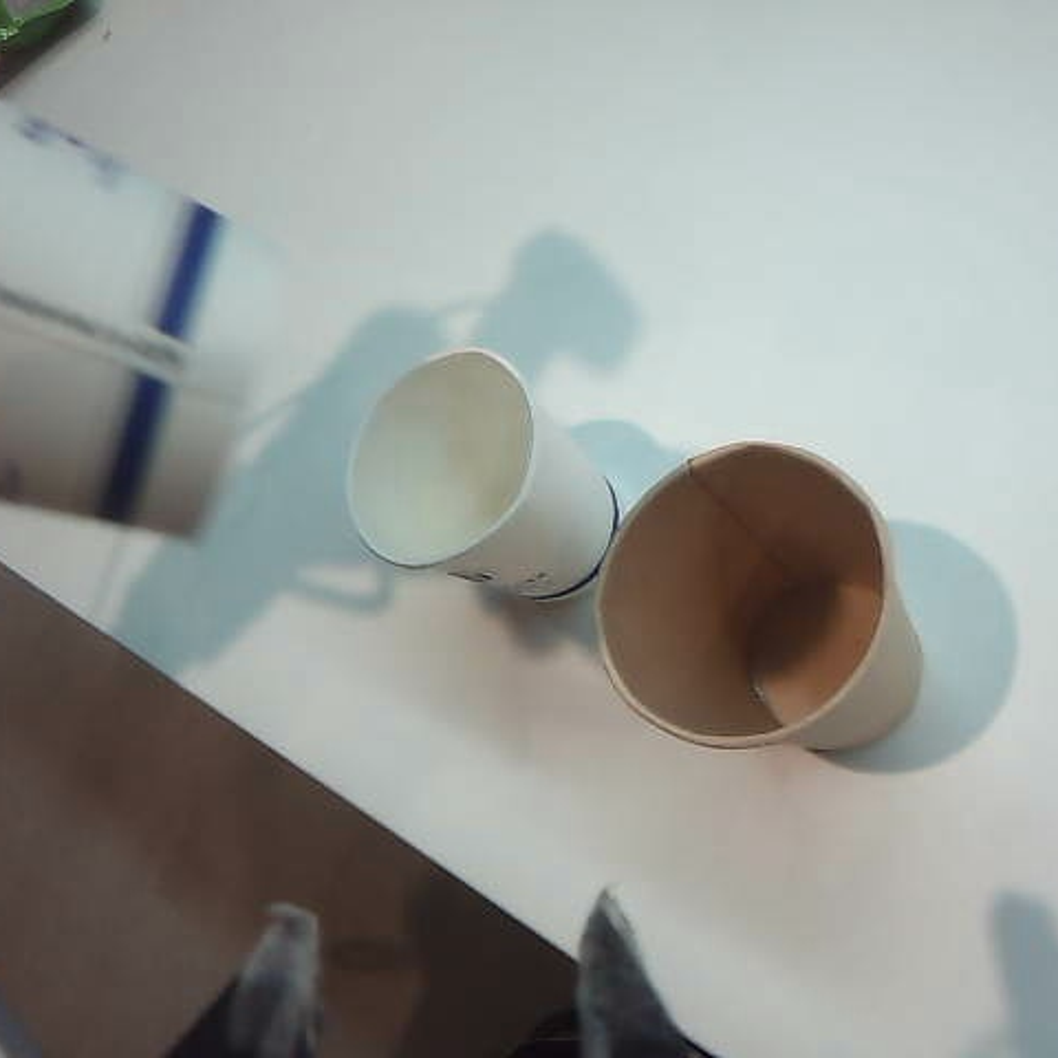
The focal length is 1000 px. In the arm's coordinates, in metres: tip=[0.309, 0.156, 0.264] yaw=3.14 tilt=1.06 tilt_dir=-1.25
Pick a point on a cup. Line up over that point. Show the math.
Cup: at (752, 618)
Going straight down, the gripper lands at: (926, 967)
Offset right in the picture ≈ -0.038 m
Offset up in the picture ≈ 0.103 m
Picture right, in the arm's axes = (cos(yaw), sin(yaw)) = (cos(3.14), sin(3.14)) = (-1.000, 0.002)
Picture up, in the arm's axes = (-sin(yaw), cos(yaw)) = (-0.002, -1.000)
Move = offset right × picture right + offset up × picture up = -0.038 × (-1.000, 0.002) + 0.103 × (-0.002, -1.000) = (0.038, -0.103) m
New position = tip + move = (0.309, 0.156) + (0.038, -0.103) = (0.347, 0.053) m
Distance to move = √(0.038² + (-0.103)²) = 0.110 m
Lined up to begin with (within 0.02 m)? 0.110 ≥ 0.02, so no
